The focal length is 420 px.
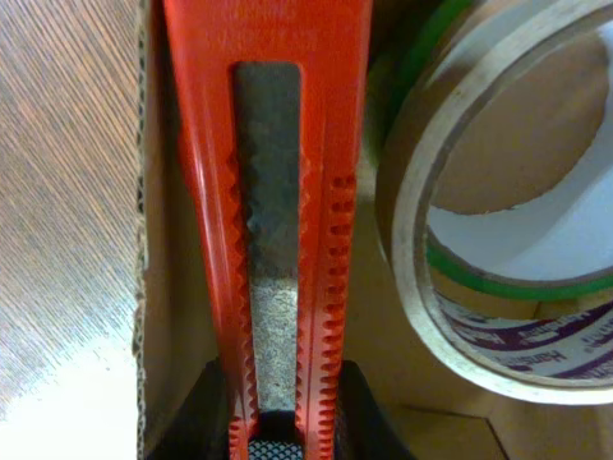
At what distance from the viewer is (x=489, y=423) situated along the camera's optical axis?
20.7cm

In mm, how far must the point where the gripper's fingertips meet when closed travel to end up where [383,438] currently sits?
38

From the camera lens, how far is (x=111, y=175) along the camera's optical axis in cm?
15.5

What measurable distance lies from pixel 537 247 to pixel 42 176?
19.2cm

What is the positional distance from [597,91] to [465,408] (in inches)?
5.83

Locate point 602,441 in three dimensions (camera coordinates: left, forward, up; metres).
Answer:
(-0.143, 0.207, -0.102)

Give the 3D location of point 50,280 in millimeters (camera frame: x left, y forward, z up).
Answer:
(111, 173, -22)

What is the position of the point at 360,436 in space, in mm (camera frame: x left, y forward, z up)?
(-8, 62, -31)

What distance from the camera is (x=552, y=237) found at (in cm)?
16.1

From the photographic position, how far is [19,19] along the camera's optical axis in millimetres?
133

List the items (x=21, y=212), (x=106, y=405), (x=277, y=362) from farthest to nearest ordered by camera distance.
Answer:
(x=106, y=405) > (x=21, y=212) > (x=277, y=362)

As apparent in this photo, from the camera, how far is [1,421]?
0.206 m

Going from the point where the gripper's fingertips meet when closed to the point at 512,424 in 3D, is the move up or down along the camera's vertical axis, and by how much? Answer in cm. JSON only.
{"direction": "down", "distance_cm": 6.0}

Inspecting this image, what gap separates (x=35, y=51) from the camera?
0.137 meters

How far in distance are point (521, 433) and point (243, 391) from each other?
18.2 cm

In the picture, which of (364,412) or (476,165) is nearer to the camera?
(364,412)

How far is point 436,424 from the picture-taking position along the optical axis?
7.94 inches

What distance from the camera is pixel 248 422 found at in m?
0.089

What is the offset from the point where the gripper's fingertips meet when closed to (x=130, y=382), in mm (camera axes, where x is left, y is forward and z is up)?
(80, 101, -39)

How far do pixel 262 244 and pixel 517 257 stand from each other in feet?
0.416

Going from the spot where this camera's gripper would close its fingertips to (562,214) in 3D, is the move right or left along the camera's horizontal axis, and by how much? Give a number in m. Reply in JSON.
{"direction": "right", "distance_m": 0.101}

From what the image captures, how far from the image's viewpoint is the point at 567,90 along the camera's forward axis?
0.475 feet

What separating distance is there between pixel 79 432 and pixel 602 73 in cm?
27.7

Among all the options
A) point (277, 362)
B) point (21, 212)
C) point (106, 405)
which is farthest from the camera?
point (106, 405)

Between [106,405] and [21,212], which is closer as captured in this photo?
[21,212]

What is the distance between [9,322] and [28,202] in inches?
2.50

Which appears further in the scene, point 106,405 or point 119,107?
point 106,405
